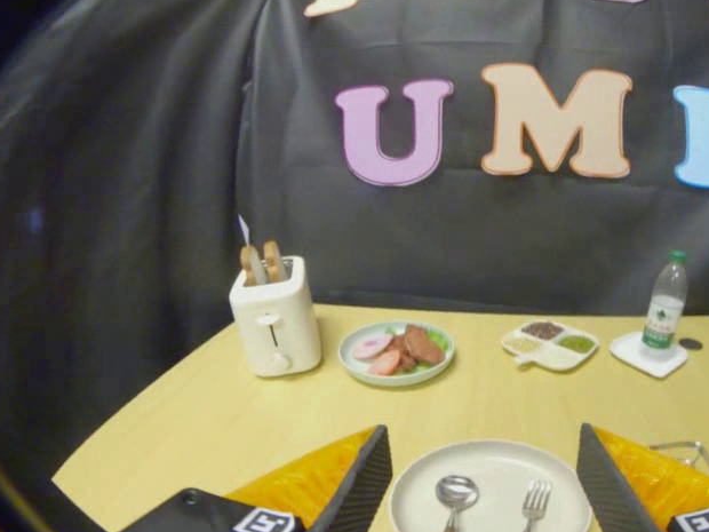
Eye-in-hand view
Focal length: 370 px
> Say how much deeper pixel (x=343, y=298) sits than pixel (x=512, y=112). Round it.
23 centimetres.
> How far would I have to move to get from pixel (x=512, y=112) to pixel (x=276, y=137) in a straight line? Round it.
57 centimetres.
> Could you work out the distance between pixel (x=475, y=248) and pixel (x=209, y=308)? Round it.
73 centimetres.
> Relative to the camera, is pixel (x=475, y=248) nearer than pixel (x=209, y=308)? Yes or no?
Yes.
